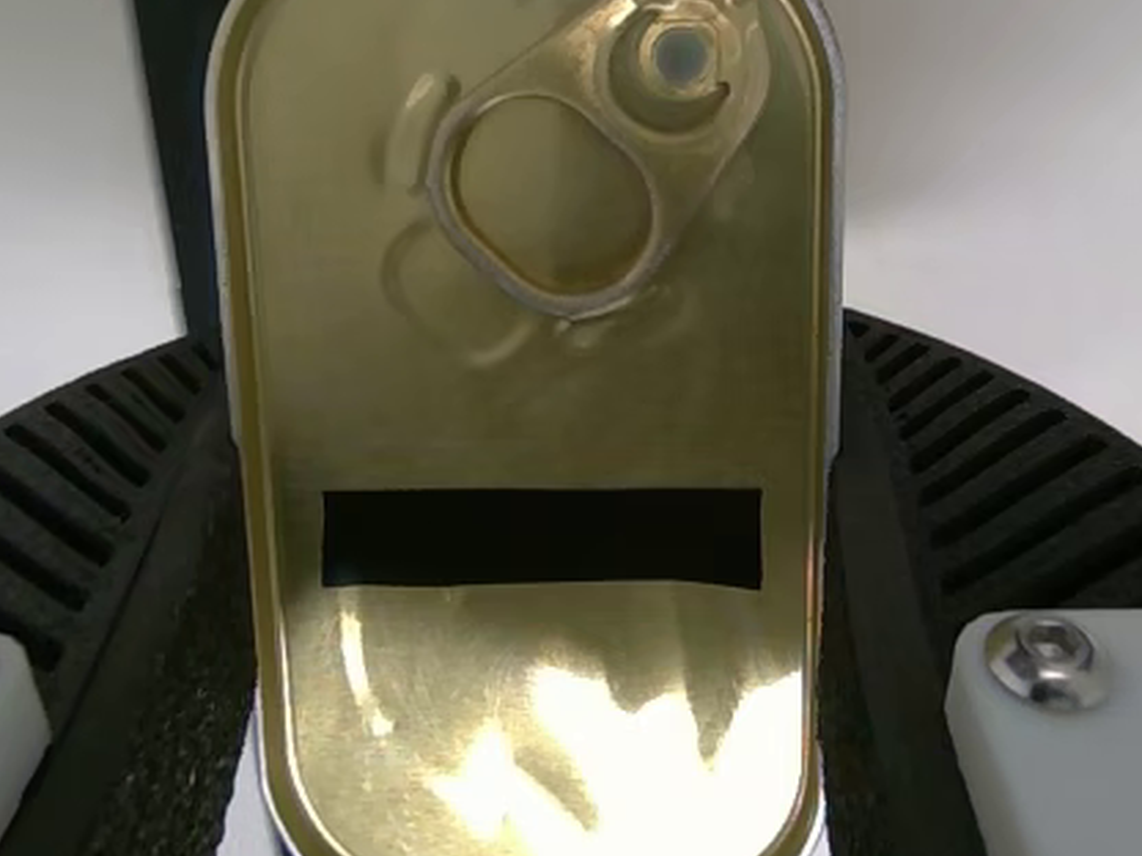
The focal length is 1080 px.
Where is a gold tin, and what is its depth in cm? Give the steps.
Location: (525, 133)
Endpoints: (237, 412), (833, 412)
Apparent size = 833 - 237 = 596 px
Actual size ≈ 5.1 cm
Depth = focal length * actual size / apparent size = 1080 * 5.1 / 596 = 9.2 cm
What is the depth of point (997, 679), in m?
0.062
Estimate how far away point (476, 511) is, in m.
0.093
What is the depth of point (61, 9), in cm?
17.5
